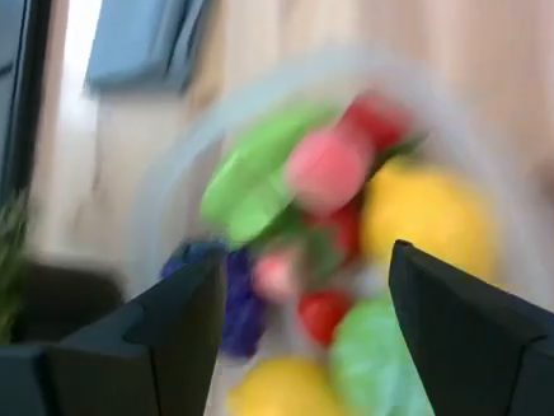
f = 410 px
- Determine which of the lemon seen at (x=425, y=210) and the red strawberry seen at (x=378, y=116) is farther from the gripper's fingertips and name it. Return JSON.
- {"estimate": "red strawberry"}
- To reach the red strawberry seen at (x=378, y=116), which vertical direction in the picture must the red cherry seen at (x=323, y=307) travel? Return JSON.
- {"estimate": "up"}
- I need the lemon at the red cherry. Do I move it left or right in the picture? Return JSON.
- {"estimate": "left"}
